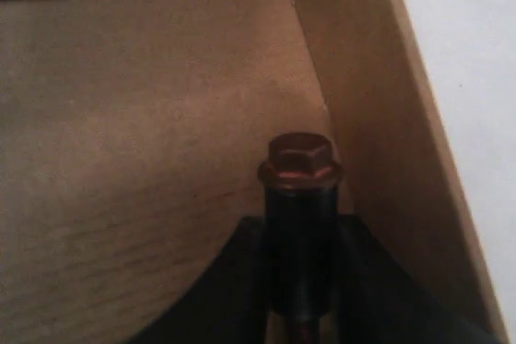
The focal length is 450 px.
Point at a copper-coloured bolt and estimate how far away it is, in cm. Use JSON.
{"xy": [299, 163], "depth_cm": 10.1}
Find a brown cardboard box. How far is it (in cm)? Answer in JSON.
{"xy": [146, 99], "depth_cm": 13.0}
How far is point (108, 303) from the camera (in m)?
0.117
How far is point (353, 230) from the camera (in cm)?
10.4
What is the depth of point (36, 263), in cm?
11.2
